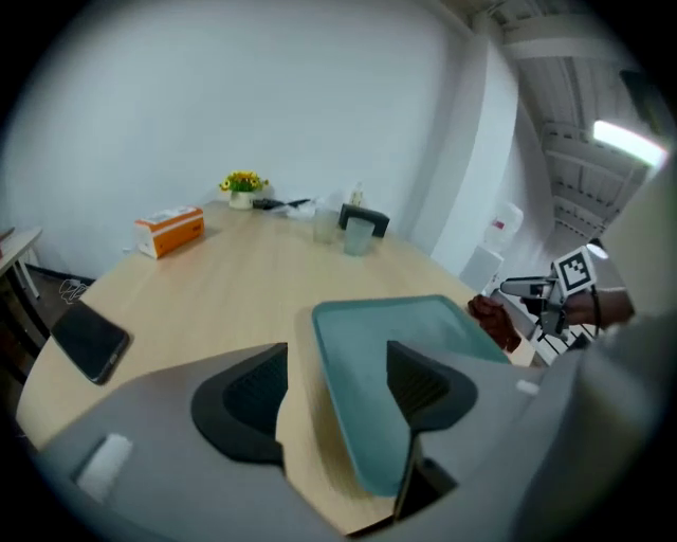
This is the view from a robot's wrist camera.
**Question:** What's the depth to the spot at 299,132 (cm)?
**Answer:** 63.9 cm

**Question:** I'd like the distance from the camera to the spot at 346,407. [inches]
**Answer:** 5.1 in

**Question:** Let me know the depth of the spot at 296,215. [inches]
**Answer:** 25.1 in

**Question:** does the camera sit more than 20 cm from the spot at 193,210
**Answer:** yes

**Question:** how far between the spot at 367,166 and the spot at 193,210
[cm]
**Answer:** 86.4 cm

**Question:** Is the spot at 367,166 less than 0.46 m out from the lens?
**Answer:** no

